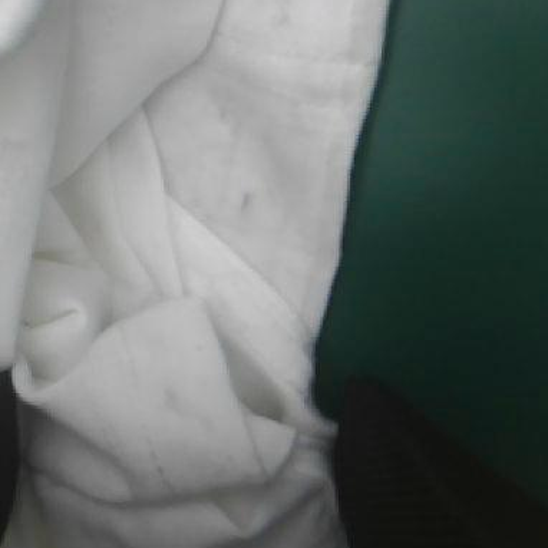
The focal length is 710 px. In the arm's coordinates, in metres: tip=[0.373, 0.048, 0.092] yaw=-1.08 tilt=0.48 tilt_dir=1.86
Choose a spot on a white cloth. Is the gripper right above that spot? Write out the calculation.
White cloth: at (122, 109)
Going straight down, the gripper lands at: (178, 423)
Error right in the picture ~ -0.013 m
Error up in the picture ~ 0.052 m
Picture right, in the arm's axes = (cos(yaw), sin(yaw)) = (cos(-1.08), sin(-1.08)) = (0.471, -0.882)
Picture up, in the arm's axes = (-sin(yaw), cos(yaw)) = (0.882, 0.471)
Move = error right * picture right + error up * picture up = -0.013 * (0.471, -0.882) + 0.052 * (0.882, 0.471) = (0.040, 0.036) m
Target = tip + move = (0.373, 0.048) + (0.040, 0.036) = (0.413, 0.084) m
Length of the move = sqrt(0.040**2 + 0.036**2) = 0.054 m
Lined up (within 0.02 m)? 0.054 >= 0.02, so no
